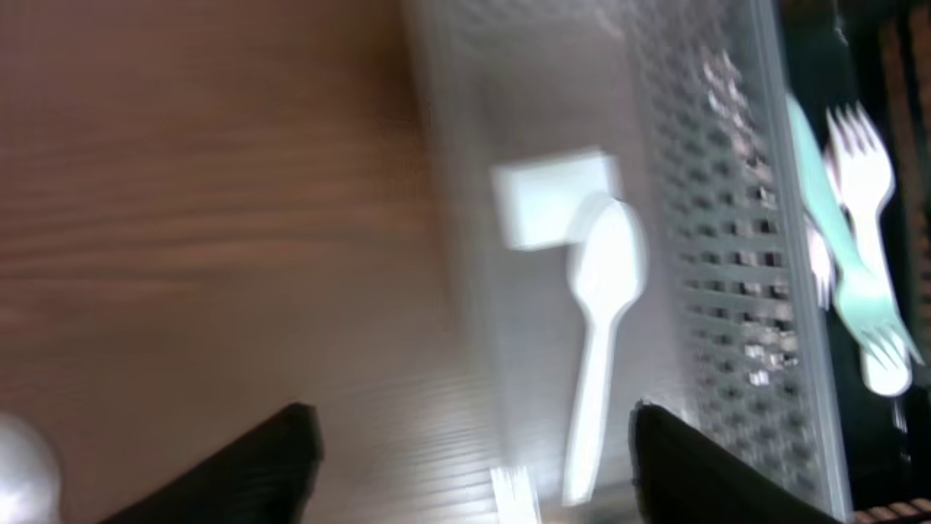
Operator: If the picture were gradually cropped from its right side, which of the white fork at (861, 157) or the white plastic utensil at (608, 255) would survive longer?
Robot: the white plastic utensil
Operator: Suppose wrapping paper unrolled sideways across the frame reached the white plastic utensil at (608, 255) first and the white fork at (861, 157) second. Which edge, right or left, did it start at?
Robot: left
